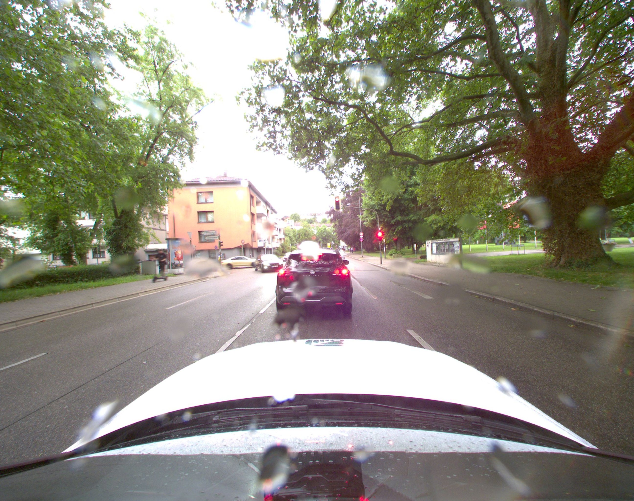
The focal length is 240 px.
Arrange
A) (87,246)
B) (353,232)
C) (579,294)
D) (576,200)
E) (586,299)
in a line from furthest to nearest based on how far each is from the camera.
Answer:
(353,232)
(87,246)
(576,200)
(579,294)
(586,299)

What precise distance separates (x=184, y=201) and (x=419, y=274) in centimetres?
3325

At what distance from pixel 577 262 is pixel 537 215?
240 cm

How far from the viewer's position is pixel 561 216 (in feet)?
30.1

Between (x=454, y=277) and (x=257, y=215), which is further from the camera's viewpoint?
(x=257, y=215)

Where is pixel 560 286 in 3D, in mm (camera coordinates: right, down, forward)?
(7272, 1123, 7204)

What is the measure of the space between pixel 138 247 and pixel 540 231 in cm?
2469

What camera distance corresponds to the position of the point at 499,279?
30.8 feet

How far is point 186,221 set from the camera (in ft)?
110

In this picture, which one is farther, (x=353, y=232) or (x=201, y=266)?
(x=353, y=232)

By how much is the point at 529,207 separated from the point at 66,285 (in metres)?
21.2

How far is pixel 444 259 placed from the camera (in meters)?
17.8

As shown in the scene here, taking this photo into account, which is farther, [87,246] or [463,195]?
[87,246]

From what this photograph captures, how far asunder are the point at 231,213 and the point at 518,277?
32.6 m

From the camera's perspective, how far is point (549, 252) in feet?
32.0

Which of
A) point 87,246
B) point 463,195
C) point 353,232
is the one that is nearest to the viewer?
point 463,195

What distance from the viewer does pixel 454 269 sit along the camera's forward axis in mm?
13628

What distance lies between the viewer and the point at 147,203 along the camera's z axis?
15.3 meters

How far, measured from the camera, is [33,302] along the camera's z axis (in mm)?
8480

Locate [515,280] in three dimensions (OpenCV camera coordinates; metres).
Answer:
(7.19, 1.15, 8.81)

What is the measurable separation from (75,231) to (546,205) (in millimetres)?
28919

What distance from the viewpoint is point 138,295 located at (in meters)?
10.2

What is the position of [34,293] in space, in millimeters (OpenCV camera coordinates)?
(-11666, 1782, 9647)
